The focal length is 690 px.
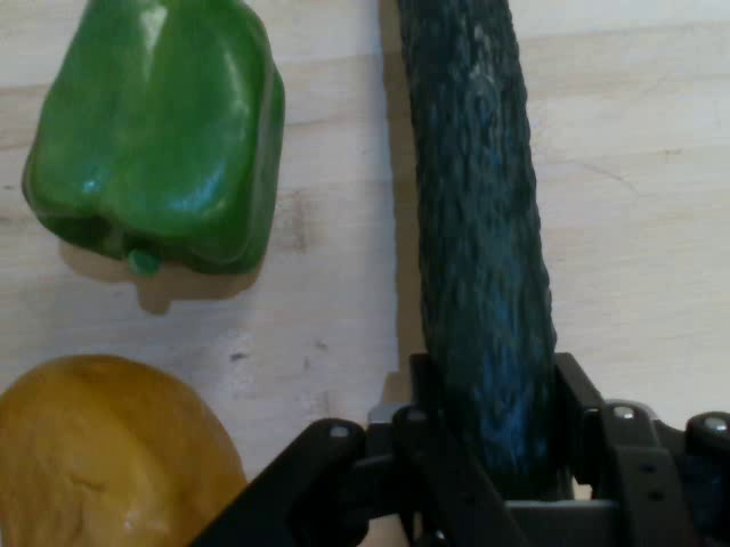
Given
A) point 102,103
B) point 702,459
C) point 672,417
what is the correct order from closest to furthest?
1. point 702,459
2. point 102,103
3. point 672,417

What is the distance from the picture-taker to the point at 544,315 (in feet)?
0.533

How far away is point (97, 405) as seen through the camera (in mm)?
177

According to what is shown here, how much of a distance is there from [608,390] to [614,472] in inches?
5.05

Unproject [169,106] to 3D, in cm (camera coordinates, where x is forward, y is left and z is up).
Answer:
(18.4, 5.2, 4.4)

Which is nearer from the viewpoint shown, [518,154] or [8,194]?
[518,154]

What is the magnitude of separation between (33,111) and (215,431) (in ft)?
0.458

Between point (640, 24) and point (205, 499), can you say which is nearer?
point (205, 499)

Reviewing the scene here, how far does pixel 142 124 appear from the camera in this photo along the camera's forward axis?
182mm

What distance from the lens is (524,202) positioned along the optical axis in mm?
167

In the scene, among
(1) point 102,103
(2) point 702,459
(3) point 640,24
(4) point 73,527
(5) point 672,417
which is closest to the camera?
(2) point 702,459

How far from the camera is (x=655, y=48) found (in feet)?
0.839

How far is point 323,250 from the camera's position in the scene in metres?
0.240

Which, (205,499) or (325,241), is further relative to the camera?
(325,241)

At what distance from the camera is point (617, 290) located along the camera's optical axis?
23.8cm

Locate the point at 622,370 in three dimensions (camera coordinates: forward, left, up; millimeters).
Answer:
(232, -86, -33)

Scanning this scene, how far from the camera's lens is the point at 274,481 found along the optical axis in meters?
0.117

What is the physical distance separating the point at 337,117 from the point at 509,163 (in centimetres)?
9.9

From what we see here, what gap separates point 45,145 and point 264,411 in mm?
106

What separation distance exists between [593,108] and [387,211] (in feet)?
0.276

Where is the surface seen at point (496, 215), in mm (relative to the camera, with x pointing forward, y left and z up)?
(163, -31, 13)

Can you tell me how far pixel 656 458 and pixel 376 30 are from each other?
0.633 ft

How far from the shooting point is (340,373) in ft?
0.764
